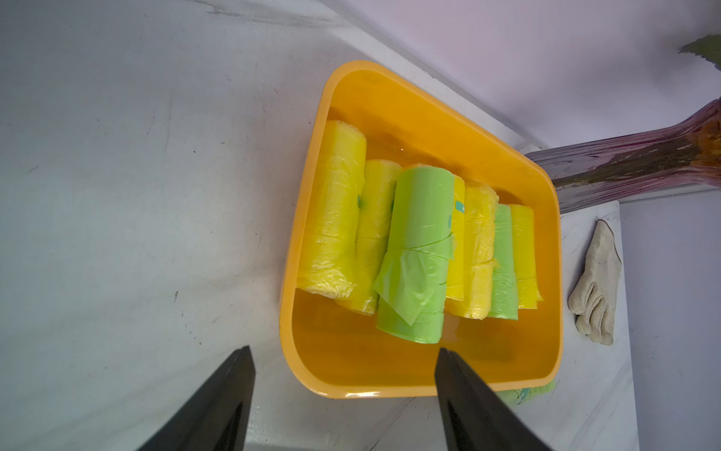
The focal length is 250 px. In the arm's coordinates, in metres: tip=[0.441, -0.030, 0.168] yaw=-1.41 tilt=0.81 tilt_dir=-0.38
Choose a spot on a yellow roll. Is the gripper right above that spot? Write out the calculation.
Yellow roll: pixel (326, 277)
Where the gripper would land: (276, 315)
Gap right in the image ≈ 0.023 m
Gap up in the image ≈ 0.031 m
Image right, in the arm's axes = (cos(yaw), sin(yaw)) = (cos(-1.41), sin(-1.41)) = (0.160, -0.987)
Image up, in the arm's axes = (-sin(yaw), cos(yaw)) = (0.987, 0.160)
Move = gap right · image right + gap up · image up = 0.023 · (0.160, -0.987) + 0.031 · (0.987, 0.160) = (0.034, -0.018) m
New position = tip + move = (0.441, -0.030) + (0.034, -0.018) = (0.475, -0.048) m
Length of the move = √(0.034² + (-0.018)²) = 0.038 m
Lined up (within 0.02 m)? 0.038 ≥ 0.02, so no
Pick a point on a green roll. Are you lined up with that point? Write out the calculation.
Green roll: pixel (504, 295)
Where the gripper would land: (276, 315)
Gap right in the image ≈ 0.249 m
Gap up in the image ≈ 0.012 m
Image right, in the arm's axes = (cos(yaw), sin(yaw)) = (cos(-1.41), sin(-1.41)) = (0.160, -0.987)
Image up, in the arm's axes = (-sin(yaw), cos(yaw)) = (0.987, 0.160)
Move = gap right · image right + gap up · image up = 0.249 · (0.160, -0.987) + 0.012 · (0.987, 0.160) = (0.052, -0.244) m
New position = tip + move = (0.441, -0.030) + (0.052, -0.244) = (0.493, -0.274) m
Length of the move = √(0.052² + (-0.244)²) = 0.249 m
Lined up (within 0.02 m)? 0.249 ≥ 0.02, so no
